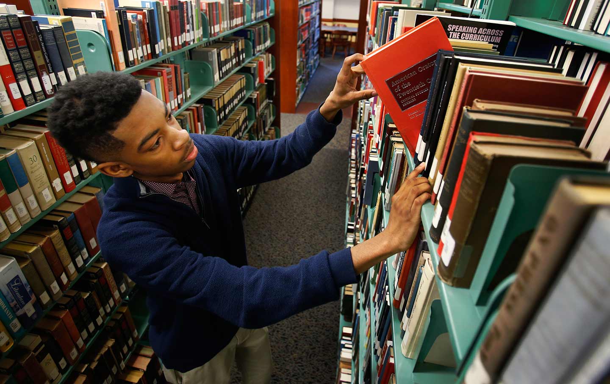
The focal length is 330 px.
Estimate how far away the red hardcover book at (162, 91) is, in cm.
207.0
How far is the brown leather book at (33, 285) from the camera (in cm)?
126.3
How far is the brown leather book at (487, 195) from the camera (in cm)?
47.2
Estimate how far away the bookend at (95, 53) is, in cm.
147.9
